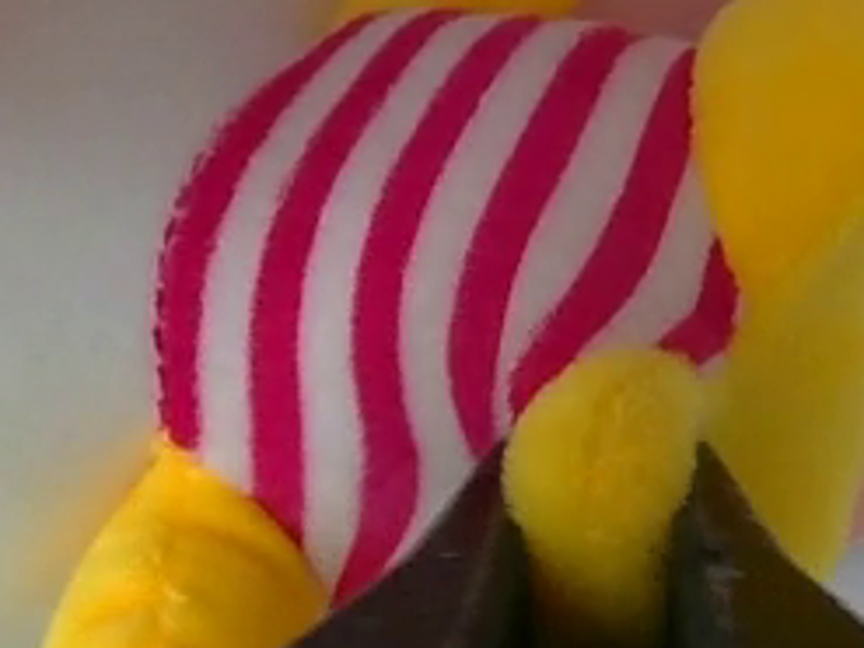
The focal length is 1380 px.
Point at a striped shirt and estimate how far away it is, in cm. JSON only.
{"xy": [225, 236], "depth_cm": 16.5}
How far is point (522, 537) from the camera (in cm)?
11.7
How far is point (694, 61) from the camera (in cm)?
16.5
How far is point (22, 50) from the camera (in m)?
0.170
